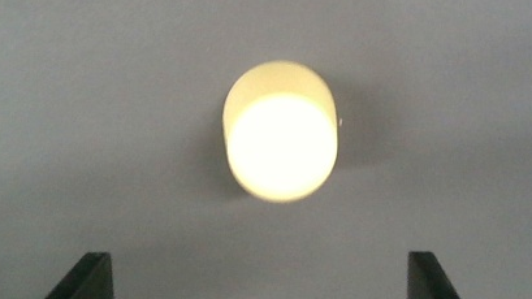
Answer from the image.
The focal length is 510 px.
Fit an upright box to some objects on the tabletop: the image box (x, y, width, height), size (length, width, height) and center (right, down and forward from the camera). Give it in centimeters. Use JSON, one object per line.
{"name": "yellow cylinder", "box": [222, 61, 116, 141], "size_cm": [6.7, 6.0, 8.3], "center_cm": [0.7, -1.6, 30.2]}

